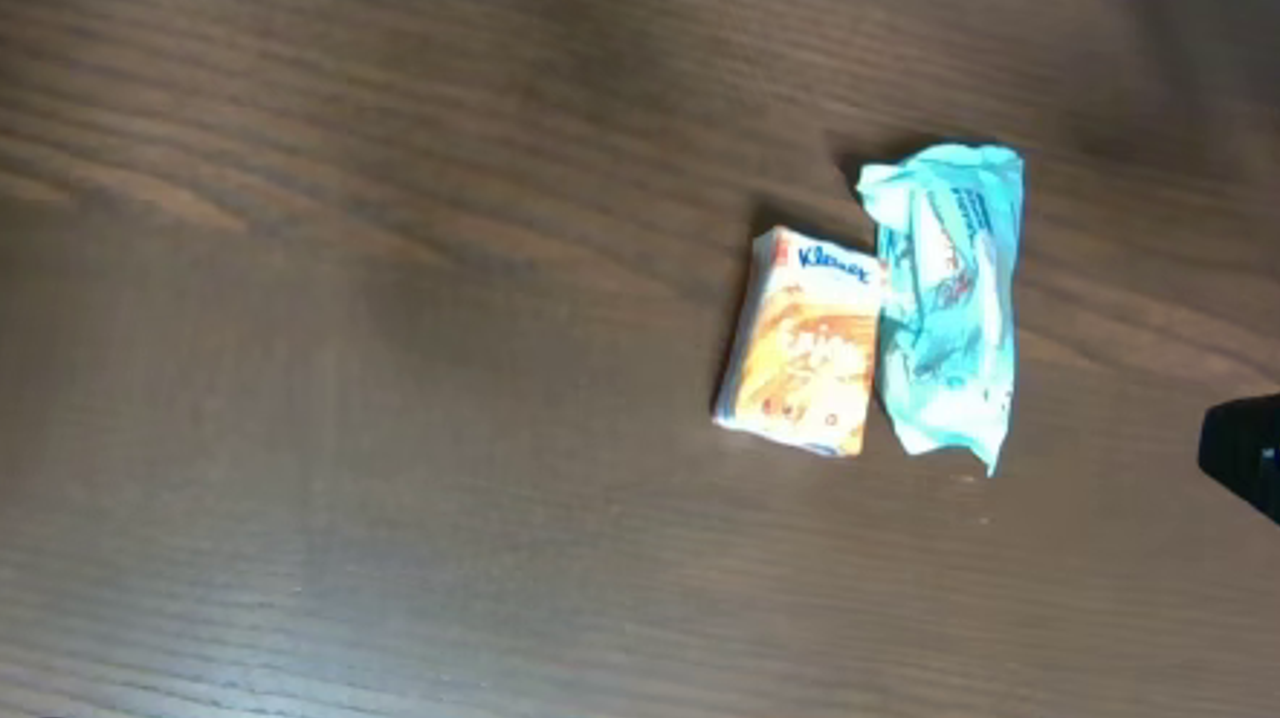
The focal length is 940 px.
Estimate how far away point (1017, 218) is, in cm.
35.2
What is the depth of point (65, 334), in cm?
33.1
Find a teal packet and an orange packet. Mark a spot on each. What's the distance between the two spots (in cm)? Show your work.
Teal packet: at (942, 198), depth ~ 33.8 cm
Orange packet: at (800, 369), depth ~ 33.3 cm
Offset across the image ~ 8.2 cm
Depth offset = 33.8 - 33.3 = 0.5 cm
Total distance = sqrt(offset across the image**2 + depth offset**2) = sqrt(8.2**2 + 0.5**2) = 8.2 cm
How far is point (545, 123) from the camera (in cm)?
35.9
